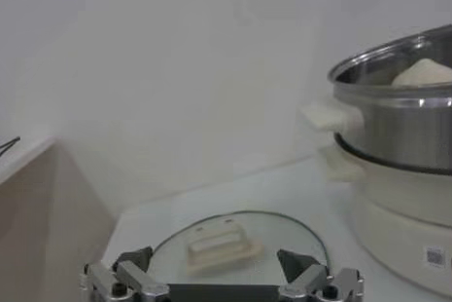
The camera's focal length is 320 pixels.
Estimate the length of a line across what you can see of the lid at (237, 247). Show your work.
True span ≈ 26.1 cm
Edges: (158, 246), (325, 249)
Apparent span = √((325 - 158)² + (249 - 246)²) = 167 px
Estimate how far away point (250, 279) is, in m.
0.418
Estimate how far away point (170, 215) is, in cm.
62.9
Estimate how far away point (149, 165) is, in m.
0.684
